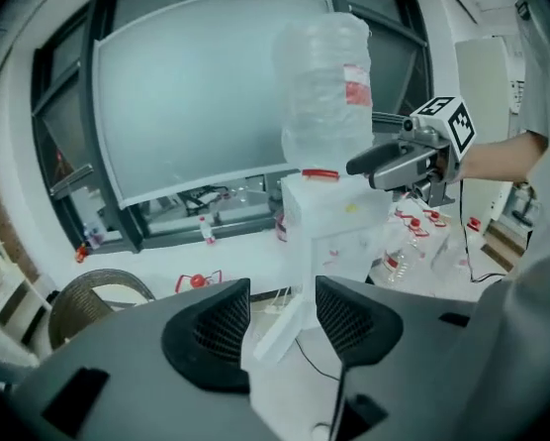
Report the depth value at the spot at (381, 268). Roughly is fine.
Somewhere near 96 cm.
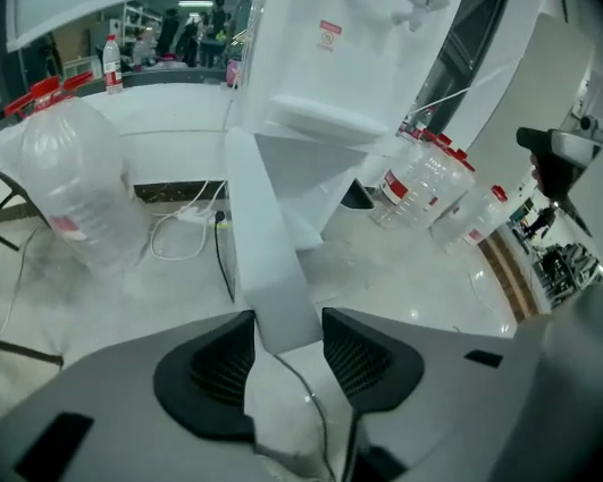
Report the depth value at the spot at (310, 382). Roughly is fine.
Somewhere near 42 cm.
